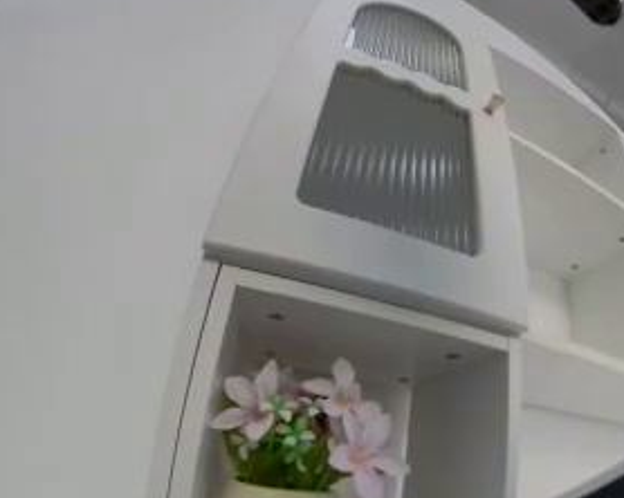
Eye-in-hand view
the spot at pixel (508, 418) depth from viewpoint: 24 cm
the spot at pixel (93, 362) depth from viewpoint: 43 cm
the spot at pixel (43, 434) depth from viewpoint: 36 cm
